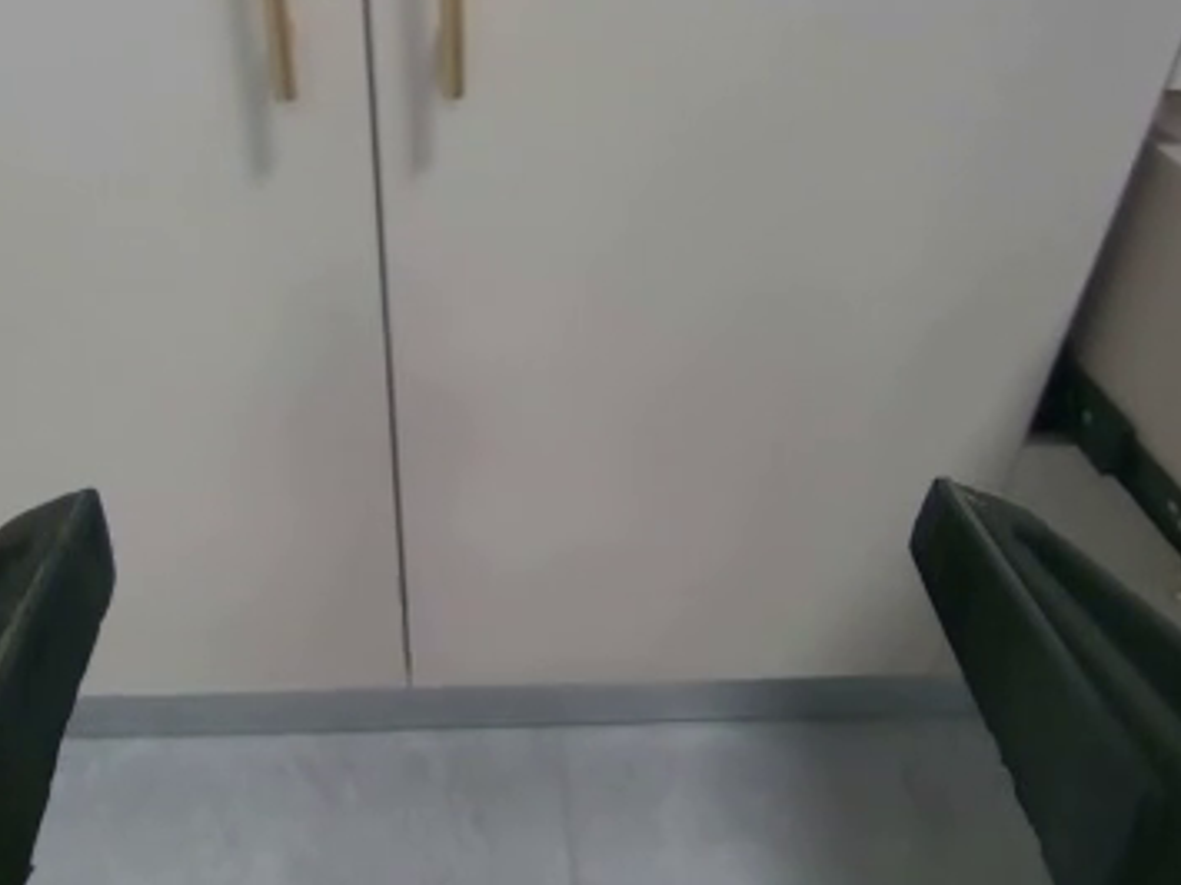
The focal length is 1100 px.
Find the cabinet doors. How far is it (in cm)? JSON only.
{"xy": [713, 261], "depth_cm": 60.0}
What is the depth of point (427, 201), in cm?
57.3
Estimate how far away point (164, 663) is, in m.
0.804
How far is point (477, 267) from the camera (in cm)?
59.9
